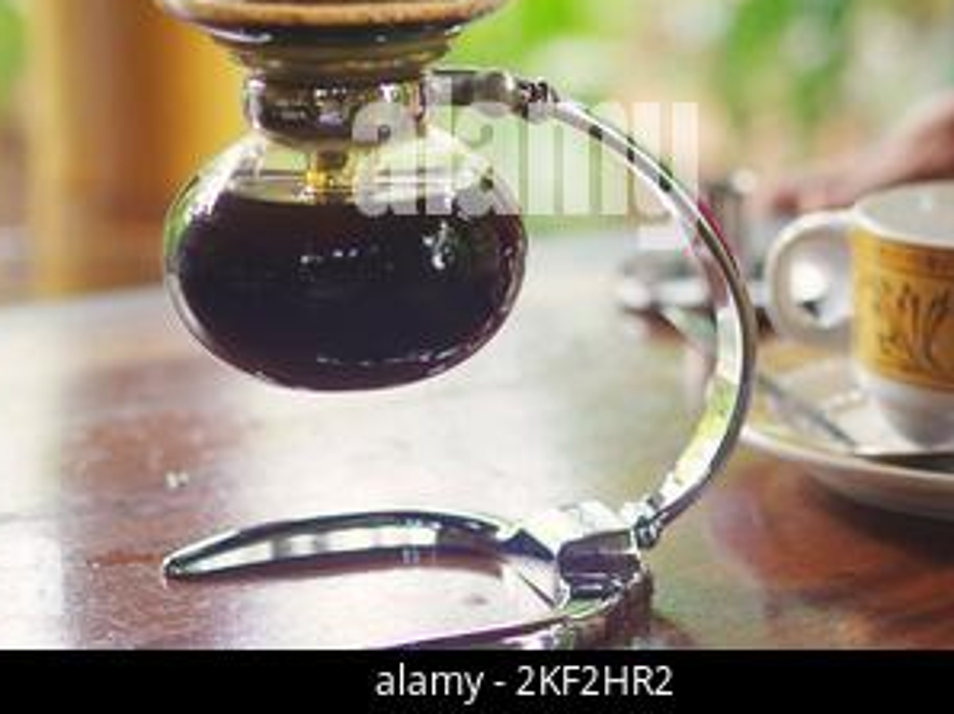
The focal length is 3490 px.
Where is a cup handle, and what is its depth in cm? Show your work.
Location: (785, 280)
Edges: (805, 344), (808, 216)
Span in pixels = √((808 - 805)² + (344 - 216)²) = 128 px
Physical span ≈ 3.6 cm
Distance = focal length × physical span / span in pixels = 3490 × 3.6 / 128 = 98.2 cm
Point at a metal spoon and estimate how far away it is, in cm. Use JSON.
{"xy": [821, 417], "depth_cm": 95.8}
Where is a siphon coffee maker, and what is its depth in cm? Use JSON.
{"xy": [360, 145], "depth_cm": 85.2}
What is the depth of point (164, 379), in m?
1.041
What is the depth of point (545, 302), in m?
1.126
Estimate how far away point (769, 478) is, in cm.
93.5
